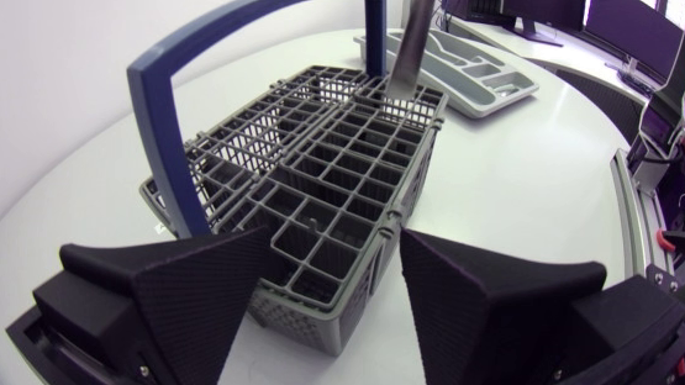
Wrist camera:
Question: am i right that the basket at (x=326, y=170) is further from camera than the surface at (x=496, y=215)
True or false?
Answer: false

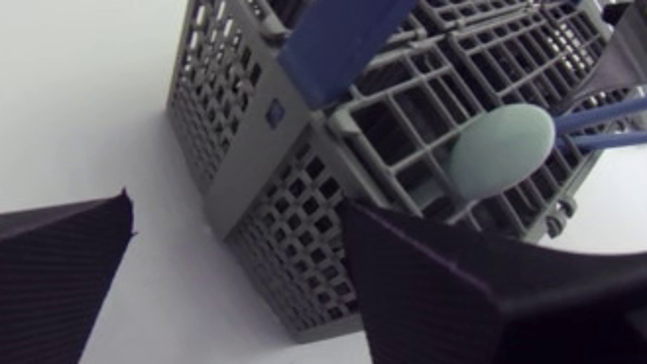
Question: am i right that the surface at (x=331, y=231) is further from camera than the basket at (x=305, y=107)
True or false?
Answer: true

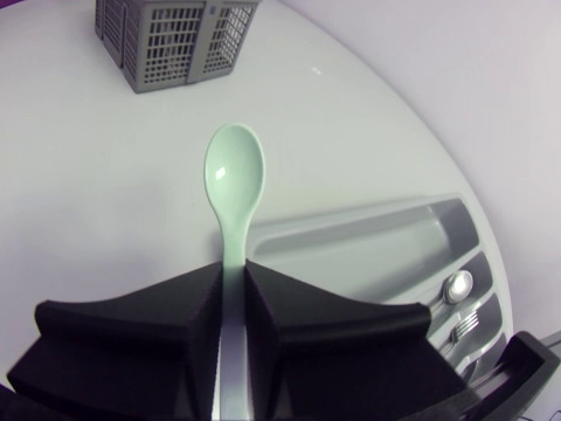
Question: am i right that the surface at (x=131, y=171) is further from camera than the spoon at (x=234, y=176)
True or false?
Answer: true

